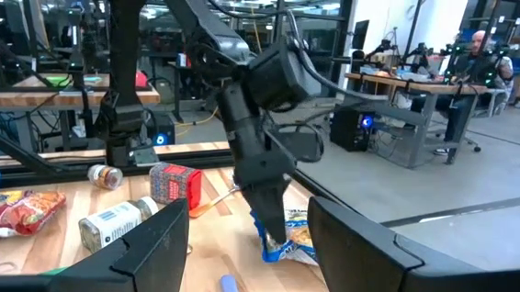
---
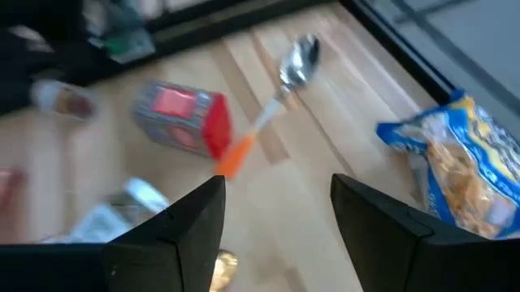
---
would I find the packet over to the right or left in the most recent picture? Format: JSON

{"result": "right"}

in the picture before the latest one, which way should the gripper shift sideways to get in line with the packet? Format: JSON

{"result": "left"}

